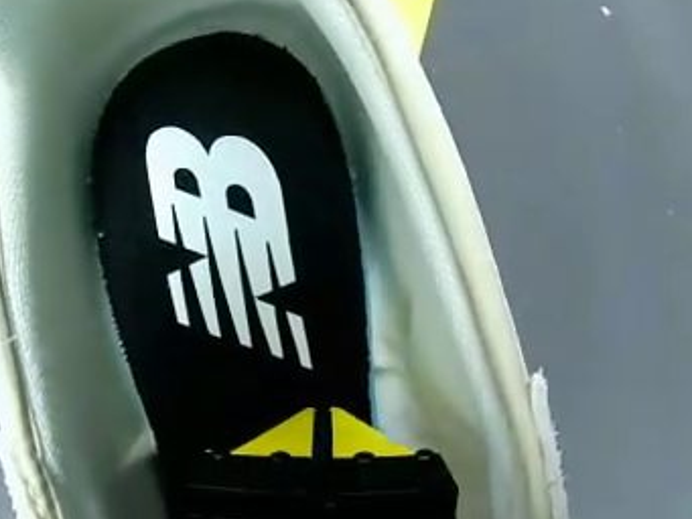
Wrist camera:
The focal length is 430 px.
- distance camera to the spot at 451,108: 5 in
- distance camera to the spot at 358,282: 4 in
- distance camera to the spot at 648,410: 5 in
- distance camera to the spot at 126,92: 4 in
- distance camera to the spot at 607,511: 5 in
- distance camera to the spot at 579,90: 5 in
